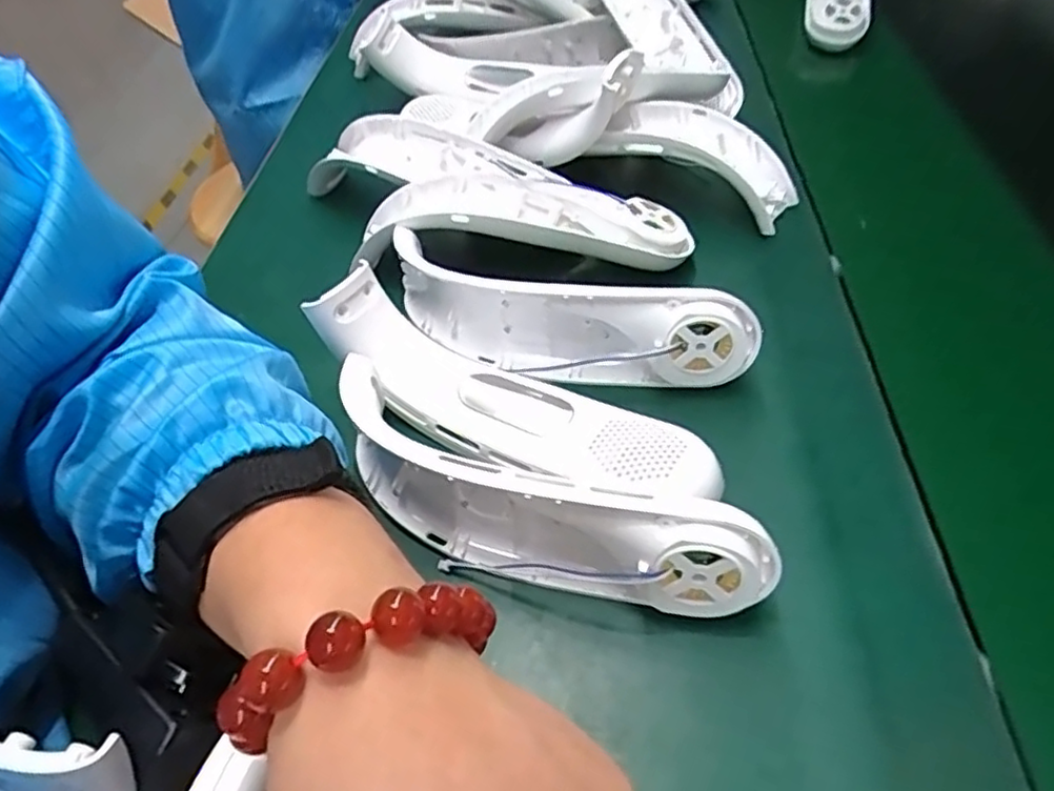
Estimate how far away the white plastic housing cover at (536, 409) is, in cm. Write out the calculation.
Edge pixels: (326, 291), (719, 498)
Physical size ≈ 19.9 cm
Apparent size = √((719 - 326)² + (498 - 291)²) = 444 px
Focal length ≈ 700 px
Distance from the camera = focal length × physical size / apparent size = 700 × 19.9 / 444 = 31.4 cm
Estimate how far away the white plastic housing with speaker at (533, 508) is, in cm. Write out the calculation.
Edge pixels: (338, 394), (780, 575)
Physical size ≈ 18.5 cm
Apparent size = √((780 - 338)² + (575 - 394)²) = 478 px
Distance from the camera = focal length × physical size / apparent size = 700 × 18.5 / 478 = 27.1 cm
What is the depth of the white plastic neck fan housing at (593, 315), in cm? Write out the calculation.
Edge pixels: (402, 285), (756, 357)
Physical size ≈ 18.1 cm
Apparent size = √((756 - 402)² + (357 - 285)²) = 361 px
Distance from the camera = focal length × physical size / apparent size = 700 × 18.1 / 361 = 35.1 cm
